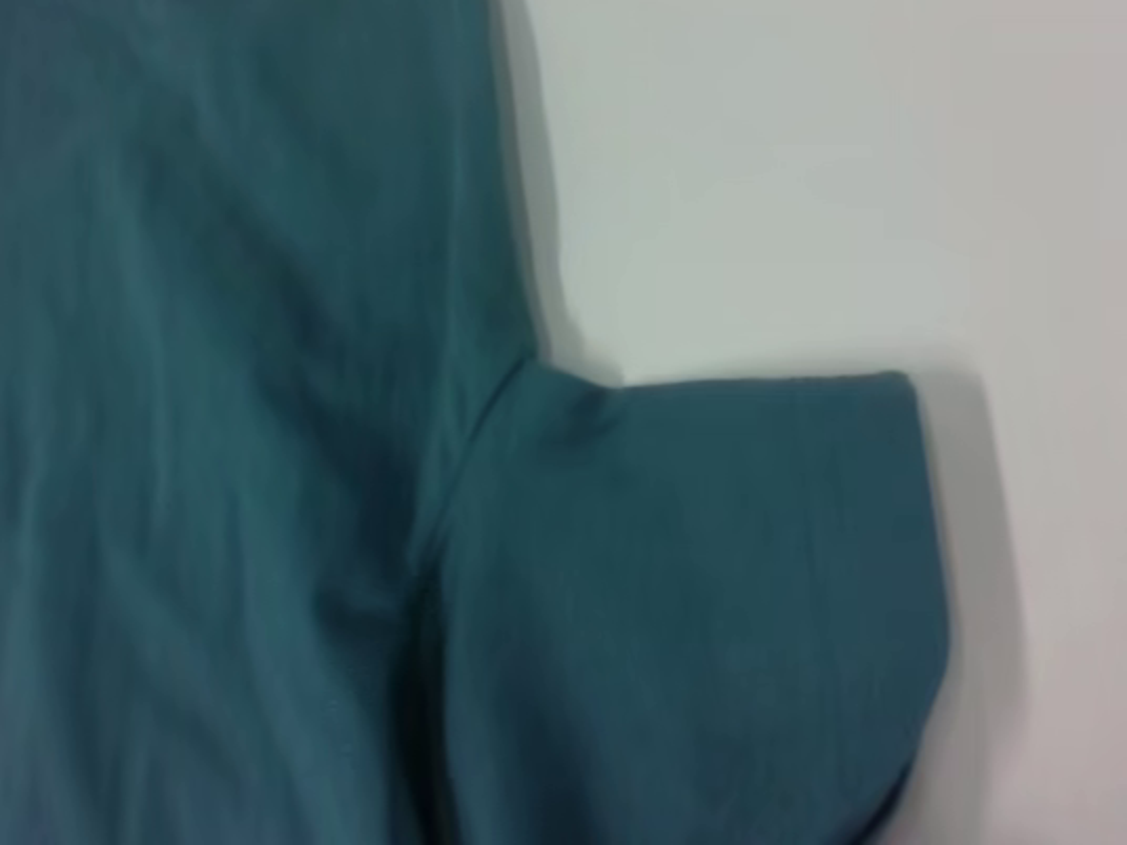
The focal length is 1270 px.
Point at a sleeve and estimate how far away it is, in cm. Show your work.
Pixel: (694, 640)
Edge pixels: (442, 604), (945, 604)
Size in the image = 945 − 442 = 503 px
Physical size ≈ 9.3 cm
Depth = focal length × physical size / size in the image = 1270 × 9.3 / 503 = 23.5 cm
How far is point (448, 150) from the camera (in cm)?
30.4
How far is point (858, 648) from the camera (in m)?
0.213
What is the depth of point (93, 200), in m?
0.355
